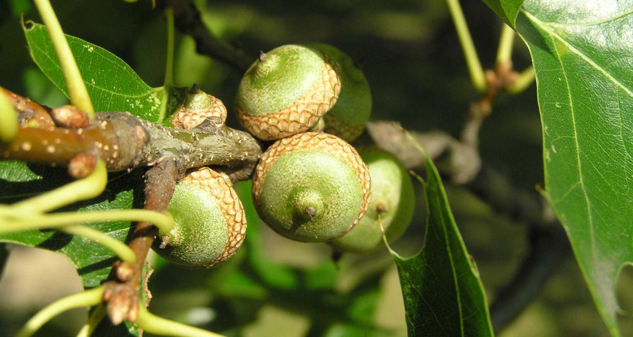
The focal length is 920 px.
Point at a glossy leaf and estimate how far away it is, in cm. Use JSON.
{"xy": [96, 74], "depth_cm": 12.6}
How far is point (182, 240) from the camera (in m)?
0.12
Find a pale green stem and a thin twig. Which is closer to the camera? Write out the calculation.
Pale green stem: pixel (167, 64), depth ~ 13.9 cm
Thin twig: pixel (140, 245), depth ~ 10.4 cm
Depths: 10.4 < 13.9
Closer to the camera: thin twig
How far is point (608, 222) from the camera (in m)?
0.11
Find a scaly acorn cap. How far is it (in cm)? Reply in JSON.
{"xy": [311, 187], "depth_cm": 12.1}
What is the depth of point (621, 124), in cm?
12.5
